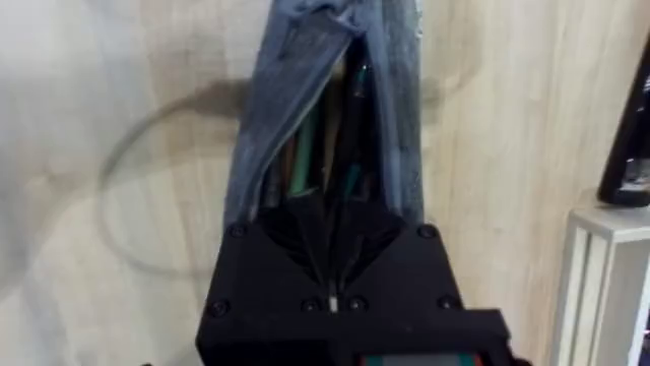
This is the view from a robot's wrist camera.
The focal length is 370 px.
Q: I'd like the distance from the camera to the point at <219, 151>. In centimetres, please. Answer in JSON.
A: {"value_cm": 25.2}
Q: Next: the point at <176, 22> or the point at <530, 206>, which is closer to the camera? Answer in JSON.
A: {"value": "point at <176, 22>"}
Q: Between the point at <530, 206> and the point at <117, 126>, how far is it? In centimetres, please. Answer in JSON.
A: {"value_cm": 30.8}
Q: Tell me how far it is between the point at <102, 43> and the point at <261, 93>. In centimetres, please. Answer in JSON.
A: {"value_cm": 11.0}
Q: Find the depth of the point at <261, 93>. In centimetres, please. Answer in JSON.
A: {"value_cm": 20.2}
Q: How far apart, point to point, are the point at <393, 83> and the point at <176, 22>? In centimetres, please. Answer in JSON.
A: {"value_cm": 14.3}
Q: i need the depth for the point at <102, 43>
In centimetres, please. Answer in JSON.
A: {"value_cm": 22.5}
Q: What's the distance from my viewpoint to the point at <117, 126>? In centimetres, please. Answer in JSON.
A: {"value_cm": 23.9}
